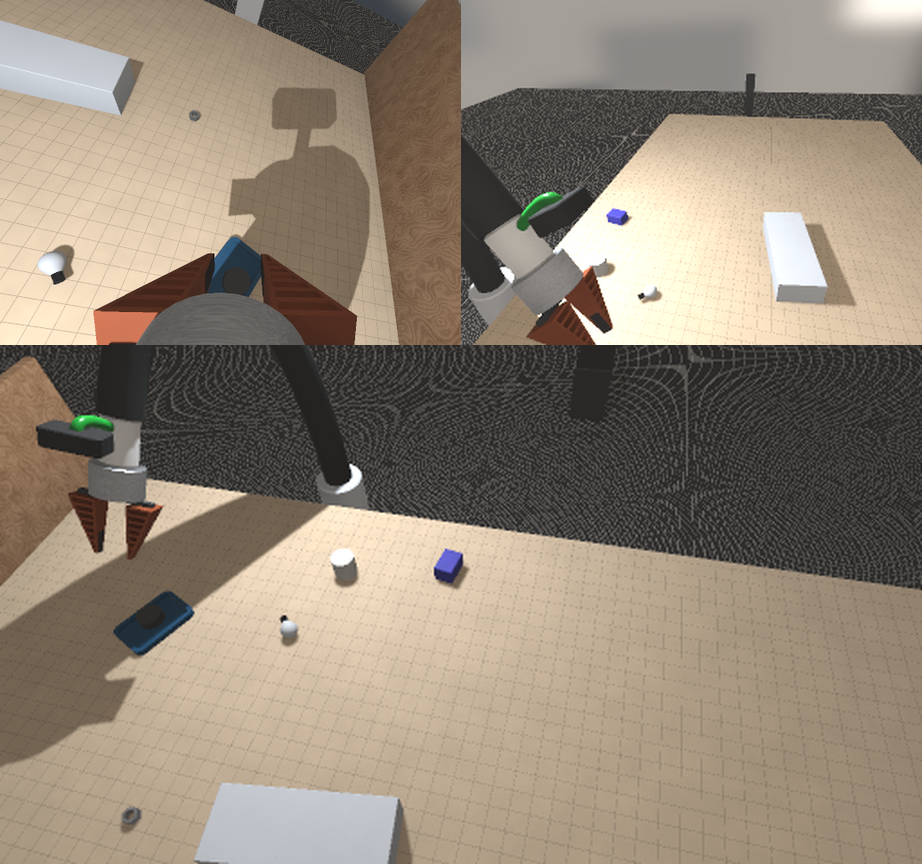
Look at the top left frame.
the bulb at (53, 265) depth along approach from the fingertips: 3.1 in
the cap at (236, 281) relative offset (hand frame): 0.5 in left / 3.9 in down / 5.2 in forward
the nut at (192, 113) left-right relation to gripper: left
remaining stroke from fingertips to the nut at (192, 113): 11.4 in
